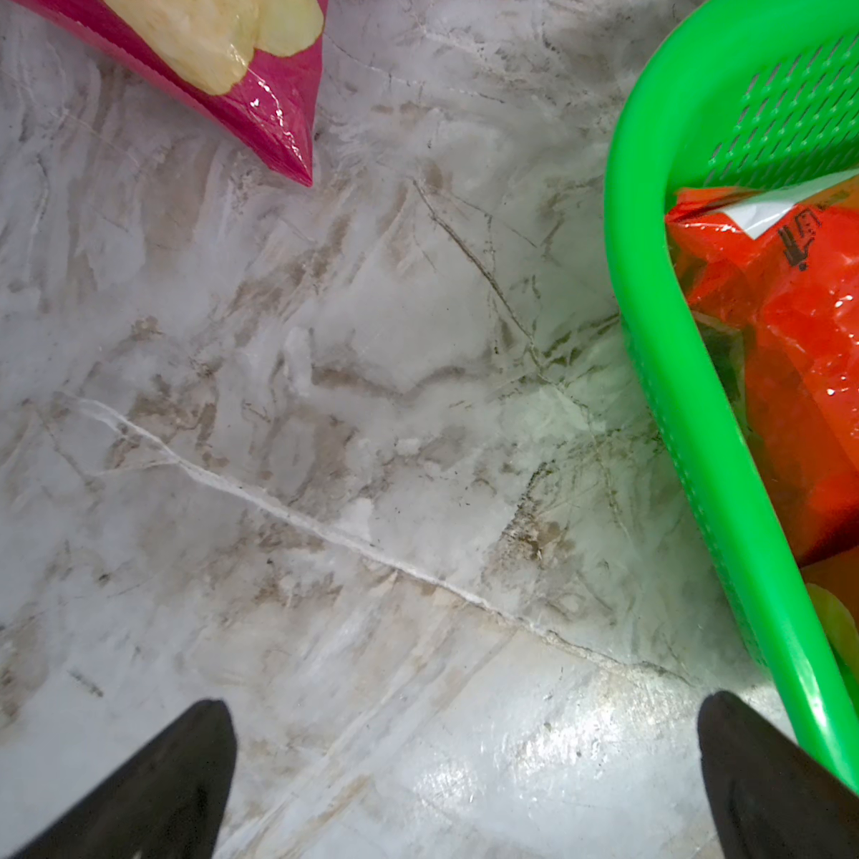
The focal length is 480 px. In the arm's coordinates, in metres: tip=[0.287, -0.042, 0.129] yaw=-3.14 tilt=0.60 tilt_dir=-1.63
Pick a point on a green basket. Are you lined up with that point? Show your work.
Green basket: pixel (775, 87)
Where the gripper would land, going straight down: (453, 604)
Error right in the image ≈ 0.100 m
Error up in the image ≈ 0.163 m
Image right, in the arm's axes = (cos(yaw), sin(yaw)) = (cos(-3.14), sin(-3.14)) = (-1.000, -0.002)
Image up, in the arm's axes = (-sin(yaw), cos(yaw)) = (0.002, -1.000)
Move = error right × image right + error up × image up = 0.100 × (-1.000, -0.002) + 0.163 × (0.002, -1.000) = (-0.100, -0.163) m
New position = tip + move = (0.287, -0.042) + (-0.100, -0.163) = (0.187, -0.205) m
Length of the move = √((-0.100)² + (-0.163)²) = 0.191 m
Lined up (within 0.02 m)? 0.191 ≥ 0.02, so no
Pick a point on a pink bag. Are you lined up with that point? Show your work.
Pink bag: pixel (265, 109)
Where the gripper would land, going straight down: (453, 604)
Error right in the image ≈ -0.074 m
Error up in the image ≈ 0.181 m
Image right, in the arm's axes = (cos(yaw), sin(yaw)) = (cos(-3.14), sin(-3.14)) = (-1.000, -0.002)
Image up, in the arm's axes = (-sin(yaw), cos(yaw)) = (0.002, -1.000)
Move = error right × image right + error up × image up = -0.074 × (-1.000, -0.002) + 0.181 × (0.002, -1.000) = (0.074, -0.181) m
New position = tip + move = (0.287, -0.042) + (0.074, -0.181) = (0.361, -0.223) m
Length of the move = √(0.074² + (-0.181)²) = 0.196 m
Lined up (within 0.02 m)? 0.196 ≥ 0.02, so no
